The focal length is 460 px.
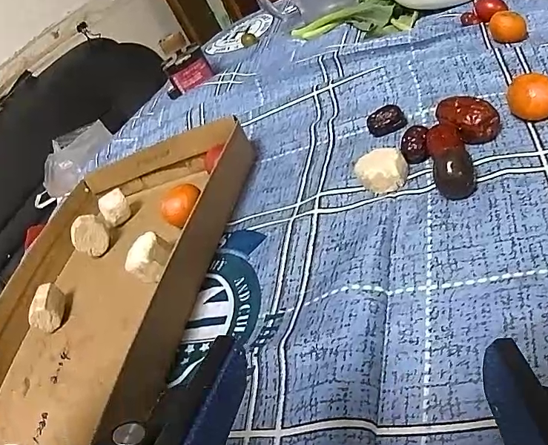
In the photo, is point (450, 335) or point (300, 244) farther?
point (300, 244)

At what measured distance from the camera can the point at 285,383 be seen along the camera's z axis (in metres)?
0.196

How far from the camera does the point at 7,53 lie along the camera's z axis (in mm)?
1268

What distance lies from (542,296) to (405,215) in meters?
0.093

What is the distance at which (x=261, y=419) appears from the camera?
7.51 inches

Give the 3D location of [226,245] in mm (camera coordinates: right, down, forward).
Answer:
(-32, 15, 300)

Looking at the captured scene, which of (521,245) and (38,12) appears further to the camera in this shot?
(38,12)

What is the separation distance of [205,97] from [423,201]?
0.356 metres

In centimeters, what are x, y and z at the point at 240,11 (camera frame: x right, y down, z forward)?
(-13.0, -67.7, 136.6)

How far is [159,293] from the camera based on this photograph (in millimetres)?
245

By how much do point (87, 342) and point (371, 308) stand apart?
0.202 meters

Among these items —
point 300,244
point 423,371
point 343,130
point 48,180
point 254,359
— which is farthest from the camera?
point 48,180

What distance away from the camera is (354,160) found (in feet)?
0.985

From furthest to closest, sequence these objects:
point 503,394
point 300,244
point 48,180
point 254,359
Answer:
point 48,180 > point 300,244 > point 254,359 > point 503,394

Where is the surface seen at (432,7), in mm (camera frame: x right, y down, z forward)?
(162, -234, 429)

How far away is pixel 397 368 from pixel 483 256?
67mm

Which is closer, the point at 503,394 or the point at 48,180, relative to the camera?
the point at 503,394

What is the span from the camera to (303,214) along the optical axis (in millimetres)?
282

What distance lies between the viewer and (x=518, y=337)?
0.516 feet

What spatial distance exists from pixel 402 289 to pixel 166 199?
0.194 m

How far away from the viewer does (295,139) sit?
0.359 meters

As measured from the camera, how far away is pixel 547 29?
12.41 inches

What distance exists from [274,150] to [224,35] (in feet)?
1.626
